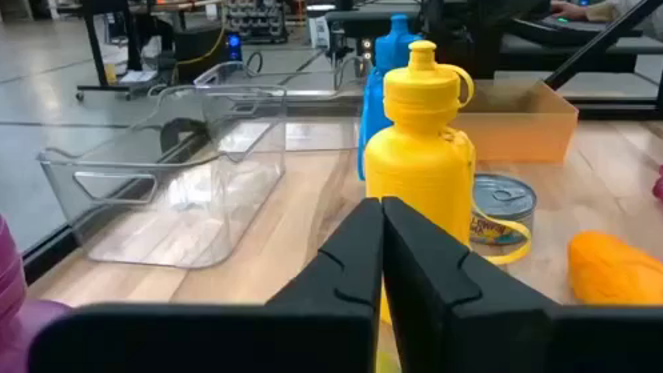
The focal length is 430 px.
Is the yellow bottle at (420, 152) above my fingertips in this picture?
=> Yes.
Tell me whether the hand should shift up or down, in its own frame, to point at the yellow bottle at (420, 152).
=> The gripper should go down.
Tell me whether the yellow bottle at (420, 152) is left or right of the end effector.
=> Right, as far as I can tell.
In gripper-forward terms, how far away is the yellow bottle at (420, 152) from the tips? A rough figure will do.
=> 15 centimetres more.
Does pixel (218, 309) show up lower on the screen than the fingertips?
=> Yes.
